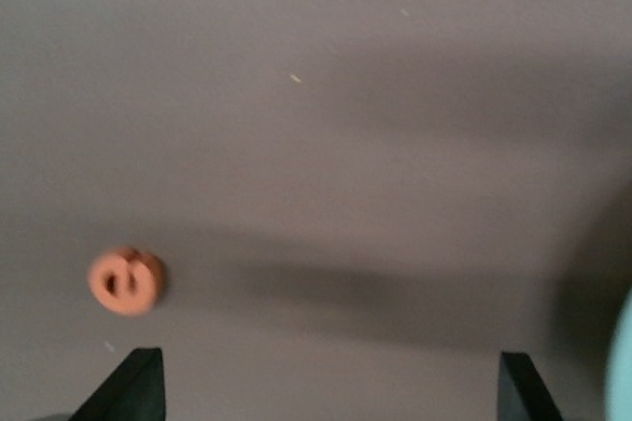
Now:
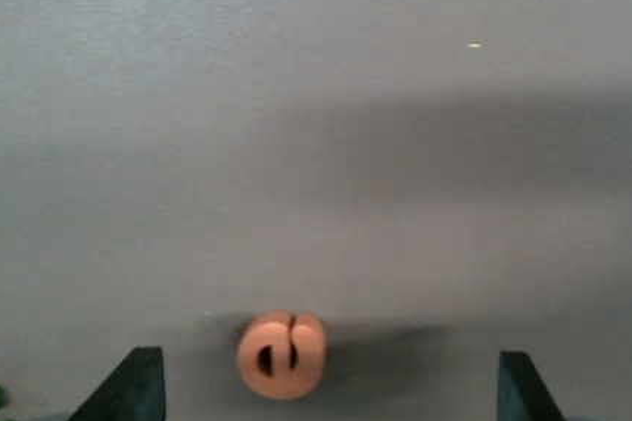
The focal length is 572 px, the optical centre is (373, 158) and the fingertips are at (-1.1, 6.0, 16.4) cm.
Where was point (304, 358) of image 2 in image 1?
[141, 287]
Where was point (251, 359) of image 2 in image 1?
[99, 277]
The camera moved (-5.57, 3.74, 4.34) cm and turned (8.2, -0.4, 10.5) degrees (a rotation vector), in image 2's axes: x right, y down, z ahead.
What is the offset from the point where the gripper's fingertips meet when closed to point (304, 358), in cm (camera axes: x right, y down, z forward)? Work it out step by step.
In image 1: (141, 287)
Lens distortion: small
Corrected for the turn = (141, 287) rotated by (-8.2, 0.4, -10.5) degrees = (171, 418)
Shift in x = 171 − 304 = -133 px
Pixels from centre = 171 − 373 = -202 px
Depth = (focal length × move right − pixels from centre × move ahead) / shift = (572 × (-5.57) − (-202) × 4.34) / (-133) = (-3186.04 − (-876.68)) / (-133) = -2309.36 / (-133) = 17.4 cm
Right of the camera = (x − centre x) × depth / focal length = (304 − 373) × 17.4 / 572 = -2.1 cm
Down from the camera = (y − centre y) × depth / focal length = (358 − 158) × 17.4 / 572 = 6.1 cm
Offset = (right, down, depth) − fingertips = (-2.1, 6.1, 17.4) − (-1.1, 6.0, 16.4) = (-1.0, 0.1, 1.0) cm
Is that point where the fingertips would close? maybe
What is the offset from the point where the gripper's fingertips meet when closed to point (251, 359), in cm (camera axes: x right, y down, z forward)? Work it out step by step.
In image 1: (99, 277)
Lens distortion: small
Corrected for the turn = (99, 277) rotated by (-8.2, 0.4, -10.5) degrees = (126, 415)
Shift in x = 126 − 251 = -125 px
Pixels from centre = 126 − 373 = -247 px
Depth = (focal length × move right − pixels from centre × move ahead) / shift = (572 × (-5.57) − (-247) × 4.34) / (-125) = (-3186.04 − (-1071.98)) / (-125) = -2114.06 / (-125) = 16.9 cm
Right of the camera = (x − centre x) × depth / focal length = (251 − 373) × 16.9 / 572 = -3.6 cm
Down from the camera = (y − centre y) × depth / focal length = (359 − 158) × 16.9 / 572 = 5.9 cm
Offset = (right, down, depth) − fingertips = (-3.6, 5.9, 16.9) − (-1.1, 6.0, 16.4) = (-2.5, -0.1, 0.5) cm
Is that point where the fingertips would close? maybe
